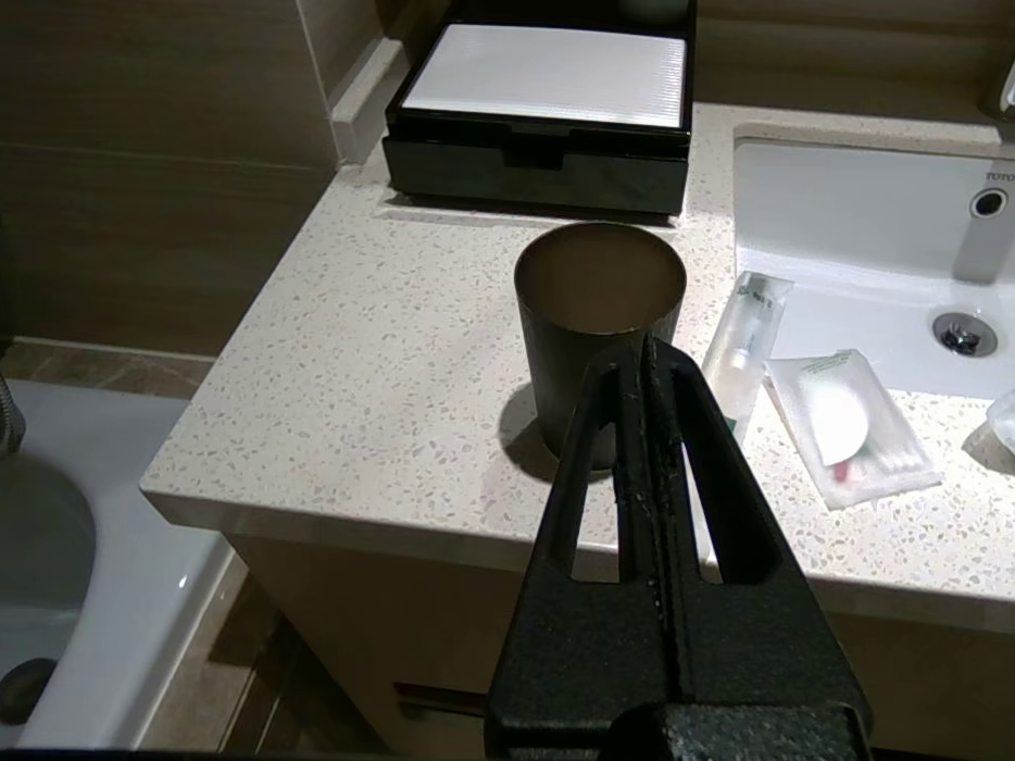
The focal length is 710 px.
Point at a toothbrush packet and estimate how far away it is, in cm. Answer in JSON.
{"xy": [743, 341], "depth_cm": 43.9}
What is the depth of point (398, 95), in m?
0.513
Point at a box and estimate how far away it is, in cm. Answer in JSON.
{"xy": [541, 121], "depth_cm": 49.8}
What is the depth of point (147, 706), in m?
0.541
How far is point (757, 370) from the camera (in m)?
0.426
